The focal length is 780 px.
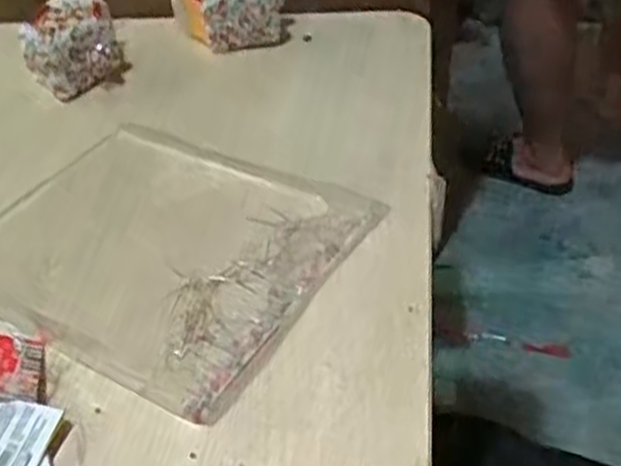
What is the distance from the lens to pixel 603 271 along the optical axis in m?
1.288

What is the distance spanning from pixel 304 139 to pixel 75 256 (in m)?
0.177

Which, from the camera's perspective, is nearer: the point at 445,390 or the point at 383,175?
the point at 383,175

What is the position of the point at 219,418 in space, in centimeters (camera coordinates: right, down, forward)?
(-4.1, 8.3, 35.5)

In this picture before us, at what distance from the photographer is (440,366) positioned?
1.176 metres

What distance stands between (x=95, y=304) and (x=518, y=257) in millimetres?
1050

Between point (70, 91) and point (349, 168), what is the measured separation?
8.80 inches

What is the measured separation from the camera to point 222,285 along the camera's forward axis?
0.419 metres

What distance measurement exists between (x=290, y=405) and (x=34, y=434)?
11.4cm

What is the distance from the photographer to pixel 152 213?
462 mm

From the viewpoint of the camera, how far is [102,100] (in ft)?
1.933

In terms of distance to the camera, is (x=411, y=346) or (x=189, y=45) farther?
(x=189, y=45)

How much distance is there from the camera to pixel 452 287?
130.0cm

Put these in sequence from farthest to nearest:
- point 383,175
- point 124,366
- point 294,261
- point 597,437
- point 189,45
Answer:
1. point 597,437
2. point 189,45
3. point 383,175
4. point 294,261
5. point 124,366

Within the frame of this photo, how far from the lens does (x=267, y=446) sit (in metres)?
0.343

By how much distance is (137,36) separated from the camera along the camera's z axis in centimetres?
64.5

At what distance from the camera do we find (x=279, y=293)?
0.412 m

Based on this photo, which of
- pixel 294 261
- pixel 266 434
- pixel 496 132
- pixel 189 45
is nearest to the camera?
pixel 266 434

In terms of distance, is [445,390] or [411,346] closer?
[411,346]

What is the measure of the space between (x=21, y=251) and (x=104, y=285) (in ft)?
0.210

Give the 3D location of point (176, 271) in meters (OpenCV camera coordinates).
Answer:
(-0.073, 0.021, 0.429)

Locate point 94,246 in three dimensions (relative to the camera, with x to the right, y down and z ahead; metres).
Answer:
(-0.125, 0.008, 0.453)

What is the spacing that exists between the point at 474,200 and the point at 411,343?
3.644ft
